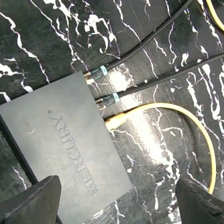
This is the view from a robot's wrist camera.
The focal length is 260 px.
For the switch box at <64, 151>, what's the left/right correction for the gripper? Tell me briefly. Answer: Looks like 6.2cm to the left.
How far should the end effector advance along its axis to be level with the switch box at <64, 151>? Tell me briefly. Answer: The switch box at <64, 151>: 10.5cm.
